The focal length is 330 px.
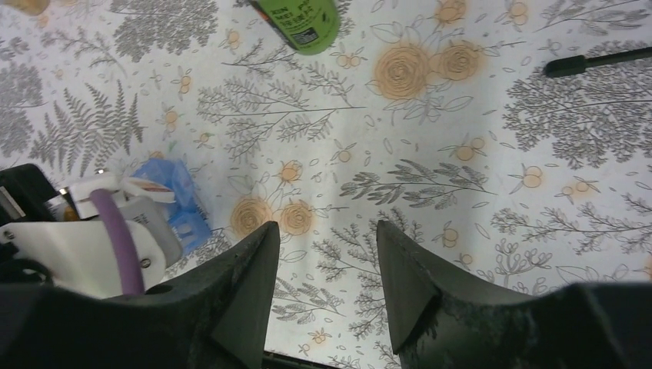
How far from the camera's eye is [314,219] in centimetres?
27.1

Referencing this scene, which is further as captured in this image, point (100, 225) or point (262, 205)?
point (262, 205)

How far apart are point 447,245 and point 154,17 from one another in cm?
34.0

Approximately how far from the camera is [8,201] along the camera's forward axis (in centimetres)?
17.2

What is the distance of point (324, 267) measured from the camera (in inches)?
10.54

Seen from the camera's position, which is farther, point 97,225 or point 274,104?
point 274,104

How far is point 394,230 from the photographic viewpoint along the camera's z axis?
0.429ft

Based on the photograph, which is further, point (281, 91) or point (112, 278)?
point (281, 91)

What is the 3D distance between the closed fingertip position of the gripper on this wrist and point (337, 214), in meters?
0.12

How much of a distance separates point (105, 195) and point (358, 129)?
177 mm

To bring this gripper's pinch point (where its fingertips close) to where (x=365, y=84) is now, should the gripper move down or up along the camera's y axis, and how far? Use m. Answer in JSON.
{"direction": "up", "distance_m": 0.100}

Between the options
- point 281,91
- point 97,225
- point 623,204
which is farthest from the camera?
point 281,91

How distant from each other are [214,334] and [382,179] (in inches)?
7.96

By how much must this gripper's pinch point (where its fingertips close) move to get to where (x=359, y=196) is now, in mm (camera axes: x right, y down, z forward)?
(24, -12, 112)

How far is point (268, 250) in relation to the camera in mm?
125

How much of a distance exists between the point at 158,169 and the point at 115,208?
0.16 metres

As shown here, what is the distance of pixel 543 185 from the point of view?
226 mm

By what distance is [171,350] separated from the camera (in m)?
0.06

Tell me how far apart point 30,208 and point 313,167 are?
178 millimetres

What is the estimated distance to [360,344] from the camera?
0.848 feet

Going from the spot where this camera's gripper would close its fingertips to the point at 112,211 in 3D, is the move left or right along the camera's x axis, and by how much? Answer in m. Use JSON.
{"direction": "left", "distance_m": 0.090}

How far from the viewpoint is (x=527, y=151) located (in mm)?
229

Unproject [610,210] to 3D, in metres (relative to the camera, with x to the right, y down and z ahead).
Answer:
(0.184, 0.014, 0.215)

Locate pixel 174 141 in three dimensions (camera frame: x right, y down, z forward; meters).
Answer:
(-0.145, -0.044, 0.311)

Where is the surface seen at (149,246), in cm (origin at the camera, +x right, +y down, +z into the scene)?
(-9.2, 3.0, 17.0)

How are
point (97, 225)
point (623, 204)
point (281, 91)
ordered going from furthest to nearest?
point (281, 91)
point (623, 204)
point (97, 225)

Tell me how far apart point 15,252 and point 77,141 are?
8.64 inches
